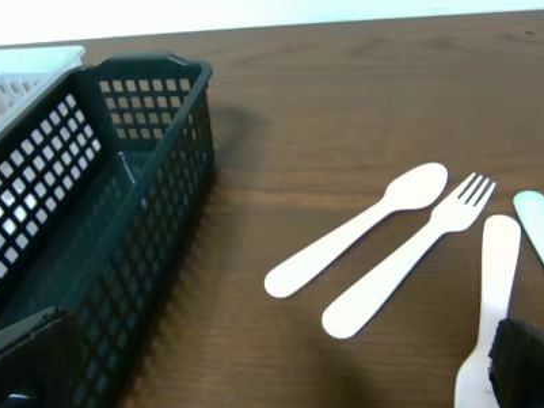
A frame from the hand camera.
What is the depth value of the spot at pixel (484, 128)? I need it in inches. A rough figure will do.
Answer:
Maybe 15 in.
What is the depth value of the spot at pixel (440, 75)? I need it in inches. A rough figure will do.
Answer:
Maybe 17 in.
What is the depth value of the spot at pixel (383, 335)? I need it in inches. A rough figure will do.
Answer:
Maybe 10 in.
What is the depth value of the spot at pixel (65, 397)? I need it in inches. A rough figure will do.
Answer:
Maybe 4 in.
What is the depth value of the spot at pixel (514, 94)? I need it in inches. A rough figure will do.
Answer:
Maybe 16 in.
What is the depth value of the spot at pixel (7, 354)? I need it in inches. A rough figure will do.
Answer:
Maybe 3 in.
